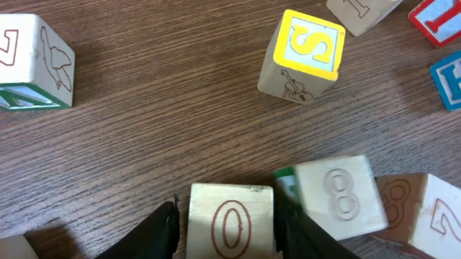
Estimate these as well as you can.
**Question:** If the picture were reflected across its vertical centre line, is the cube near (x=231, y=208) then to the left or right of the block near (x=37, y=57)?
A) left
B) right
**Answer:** A) left

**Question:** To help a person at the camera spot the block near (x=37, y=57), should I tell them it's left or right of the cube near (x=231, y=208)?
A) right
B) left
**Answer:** B) left

